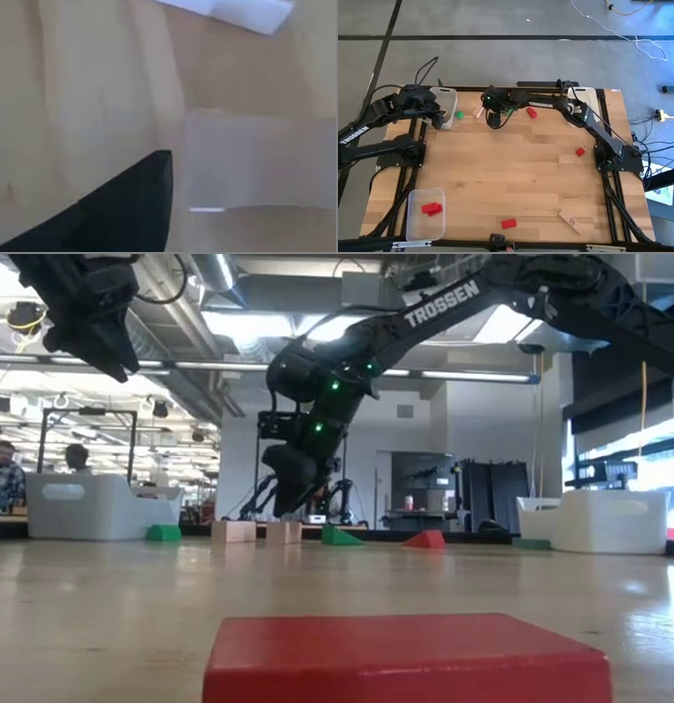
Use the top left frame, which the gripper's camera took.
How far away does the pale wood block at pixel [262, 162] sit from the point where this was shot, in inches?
Around 5.8 in.
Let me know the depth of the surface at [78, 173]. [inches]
5.7 in or so.
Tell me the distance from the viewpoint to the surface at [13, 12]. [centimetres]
It's about 15.0 cm away.
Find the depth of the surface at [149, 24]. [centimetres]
Approximately 15.1 cm.
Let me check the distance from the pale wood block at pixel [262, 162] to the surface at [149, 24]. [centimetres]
Looks like 6.5 cm.
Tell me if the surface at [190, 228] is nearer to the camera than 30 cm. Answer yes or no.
Yes.
